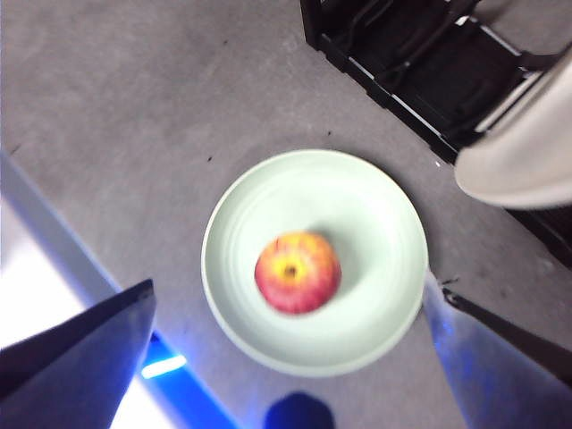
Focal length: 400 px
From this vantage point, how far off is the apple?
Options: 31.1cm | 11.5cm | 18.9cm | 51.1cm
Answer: 31.1cm
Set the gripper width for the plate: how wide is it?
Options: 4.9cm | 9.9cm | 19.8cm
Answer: 19.8cm
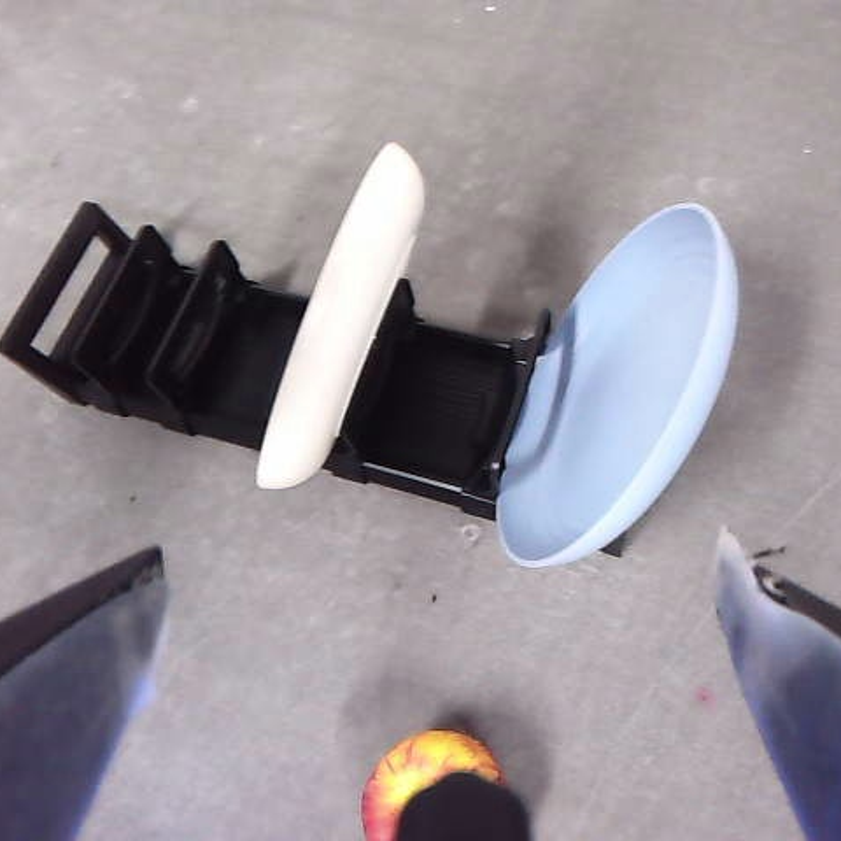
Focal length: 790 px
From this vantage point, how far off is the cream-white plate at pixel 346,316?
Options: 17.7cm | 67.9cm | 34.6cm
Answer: 34.6cm
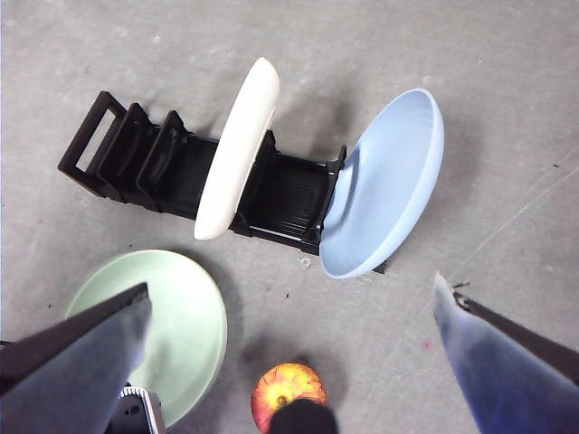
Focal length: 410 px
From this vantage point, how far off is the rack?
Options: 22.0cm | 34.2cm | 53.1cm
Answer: 53.1cm
